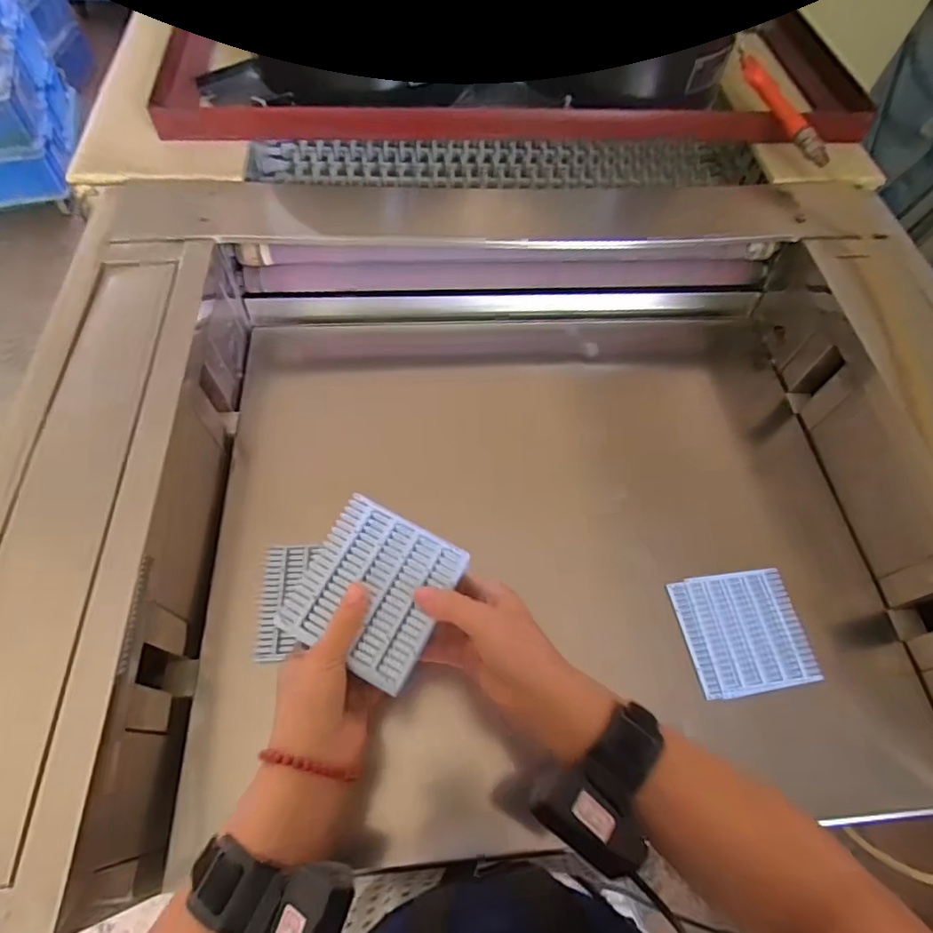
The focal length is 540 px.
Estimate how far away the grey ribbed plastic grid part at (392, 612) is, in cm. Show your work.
Edges: (428, 530), (347, 669)
True size ≈ 12.0 cm
Size in the image = √((428 - 347)² + (669 - 530)²) = 161 px
Distance = focal length · true size / size in the image = 540 · 12.0 / 161 = 40.2 cm
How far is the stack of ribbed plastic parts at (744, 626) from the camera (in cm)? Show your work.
Edges: (720, 574), (763, 694)
True size ≈ 12.6 cm
Size in the image = √((763 - 720)² + (694 - 574)²) = 127 px
Distance = focal length · true size / size in the image = 540 · 12.6 / 127 = 53.6 cm
